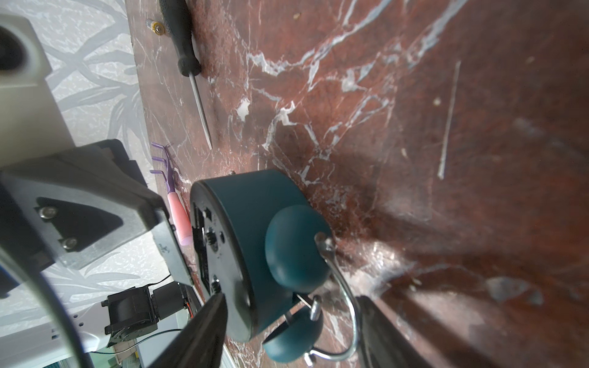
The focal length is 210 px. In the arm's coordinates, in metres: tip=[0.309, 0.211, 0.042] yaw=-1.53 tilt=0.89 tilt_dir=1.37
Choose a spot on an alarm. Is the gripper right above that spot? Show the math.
Alarm: pixel (255, 204)
Going straight down, the gripper lands at: (289, 303)
Offset right in the picture: about -0.028 m
Offset up in the picture: about 0.037 m
Picture right, in the arm's axes = (cos(yaw), sin(yaw)) = (cos(-1.53), sin(-1.53)) = (0.041, -0.999)
Picture up, in the arm's axes = (-sin(yaw), cos(yaw)) = (0.999, 0.041)
Move = offset right * picture right + offset up * picture up = -0.028 * (0.041, -0.999) + 0.037 * (0.999, 0.041) = (0.036, 0.029) m
New position = tip + move = (0.309, 0.211) + (0.036, 0.029) = (0.345, 0.240) m
Length of the move = sqrt(0.036^2 + 0.029^2) = 0.046 m
Lined up (within 0.02 m)? 0.046 >= 0.02, so no
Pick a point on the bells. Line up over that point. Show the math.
Bells: pixel (296, 248)
Going straight down, the gripper lands at: (289, 303)
Offset right in the picture: about 0.005 m
Offset up in the picture: about 0.030 m
Picture right, in the arm's axes = (cos(yaw), sin(yaw)) = (cos(-1.53), sin(-1.53)) = (0.041, -0.999)
Picture up, in the arm's axes = (-sin(yaw), cos(yaw)) = (0.999, 0.041)
Move = offset right * picture right + offset up * picture up = 0.005 * (0.041, -0.999) + 0.030 * (0.999, 0.041) = (0.030, -0.004) m
New position = tip + move = (0.309, 0.211) + (0.030, -0.004) = (0.339, 0.207) m
Length of the move = sqrt(0.030^2 + (-0.004)^2) = 0.030 m
Lined up before moving (within 0.02 m)? 0.030 >= 0.02, so no
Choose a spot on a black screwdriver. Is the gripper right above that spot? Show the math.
Black screwdriver: pixel (186, 57)
Going straight down, the gripper lands at: (289, 303)
Offset right in the picture: about -0.180 m
Offset up in the picture: about 0.131 m
Picture right, in the arm's axes = (cos(yaw), sin(yaw)) = (cos(-1.53), sin(-1.53)) = (0.041, -0.999)
Picture up, in the arm's axes = (-sin(yaw), cos(yaw)) = (0.999, 0.041)
Move = offset right * picture right + offset up * picture up = -0.180 * (0.041, -0.999) + 0.131 * (0.999, 0.041) = (0.123, 0.185) m
New position = tip + move = (0.309, 0.211) + (0.123, 0.185) = (0.432, 0.396) m
Length of the move = sqrt(0.123^2 + 0.185^2) = 0.222 m
Lined up (within 0.02 m)? 0.222 >= 0.02, so no
